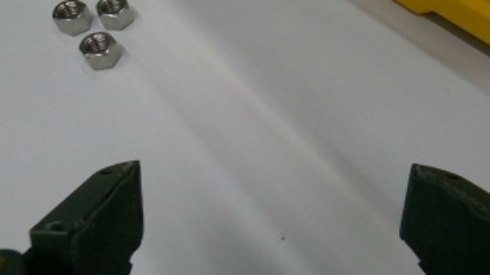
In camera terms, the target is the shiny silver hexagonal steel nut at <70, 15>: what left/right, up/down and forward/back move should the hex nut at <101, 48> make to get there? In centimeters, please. left 2.6 centimetres / up 2.7 centimetres / forward 1.2 centimetres
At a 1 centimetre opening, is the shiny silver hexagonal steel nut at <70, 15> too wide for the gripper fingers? yes
